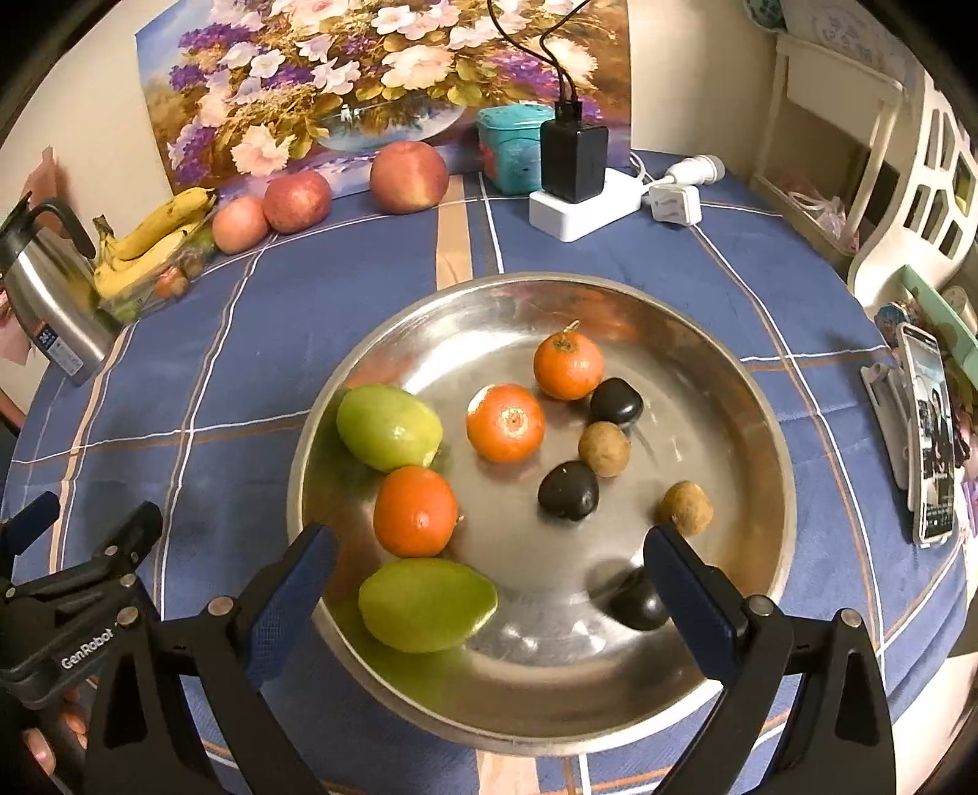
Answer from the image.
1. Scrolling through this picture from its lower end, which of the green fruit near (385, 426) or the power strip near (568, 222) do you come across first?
The green fruit.
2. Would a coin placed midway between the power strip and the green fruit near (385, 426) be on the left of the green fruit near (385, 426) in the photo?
No.
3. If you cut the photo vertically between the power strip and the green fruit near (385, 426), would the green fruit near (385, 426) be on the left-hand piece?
Yes.
